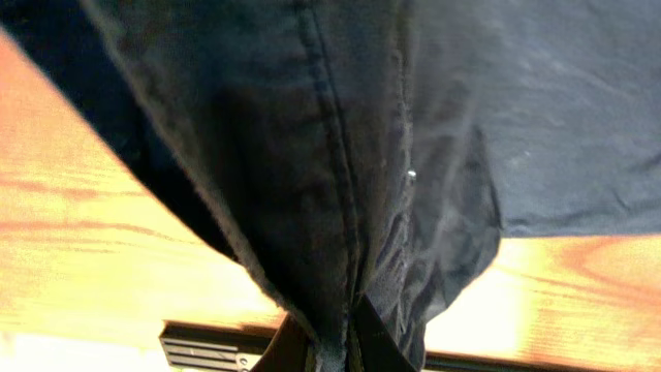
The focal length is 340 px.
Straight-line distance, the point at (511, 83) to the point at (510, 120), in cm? I'd say 2.9 centimetres.
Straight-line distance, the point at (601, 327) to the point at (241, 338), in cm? I'd say 40.3 centimetres.
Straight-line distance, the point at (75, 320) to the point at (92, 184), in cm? I'd say 24.1 centimetres.
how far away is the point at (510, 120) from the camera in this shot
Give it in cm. Estimated at 25.7 centimetres.
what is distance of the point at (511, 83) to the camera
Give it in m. Somewhere near 0.244 metres.
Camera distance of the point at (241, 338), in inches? Its depth is about 16.4 inches.
